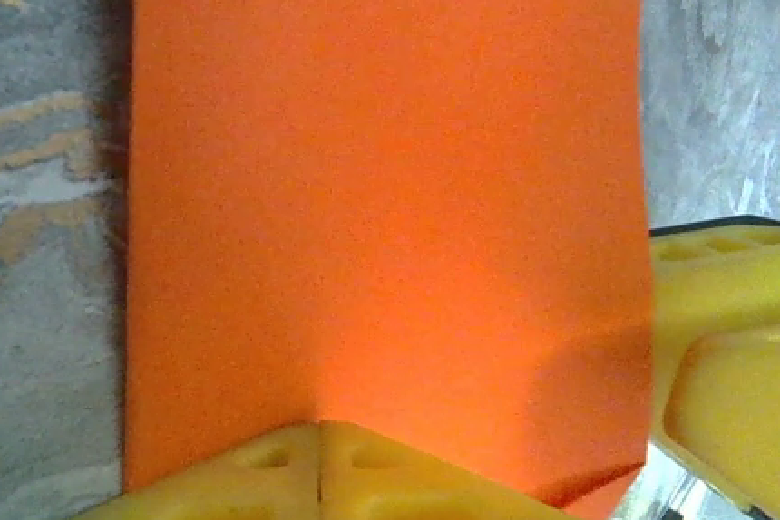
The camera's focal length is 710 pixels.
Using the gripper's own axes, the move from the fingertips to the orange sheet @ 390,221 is 0.4 in right, 1.3 in up and 0.3 in forward.
